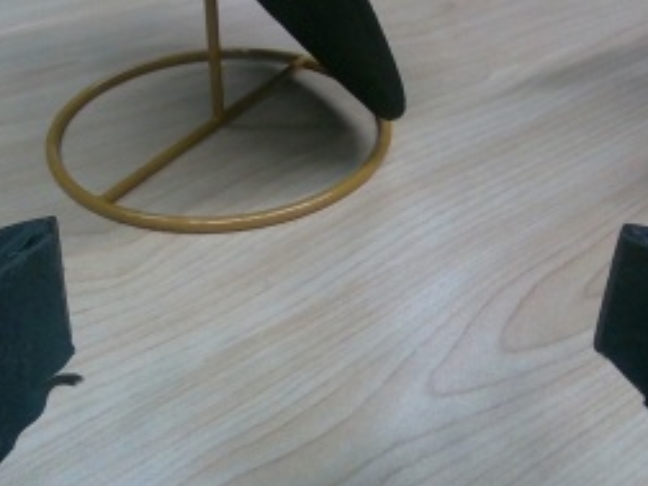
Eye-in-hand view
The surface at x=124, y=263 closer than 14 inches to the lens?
yes
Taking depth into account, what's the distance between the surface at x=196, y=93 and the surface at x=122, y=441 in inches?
Estimated: 7.7 inches.
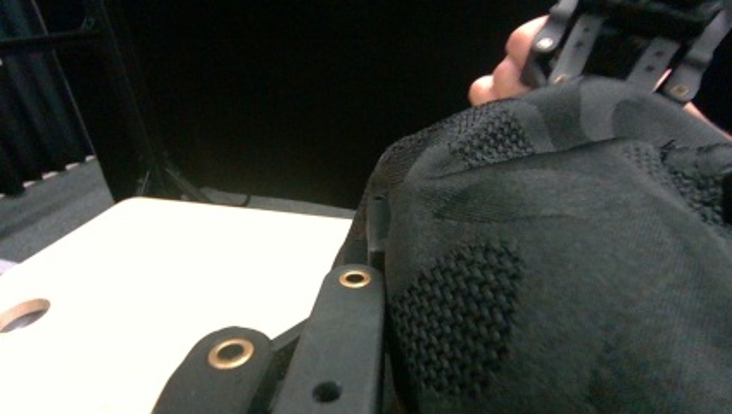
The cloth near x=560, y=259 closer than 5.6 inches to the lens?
yes
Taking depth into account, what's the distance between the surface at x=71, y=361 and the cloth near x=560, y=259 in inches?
Estimated: 16.8 inches.
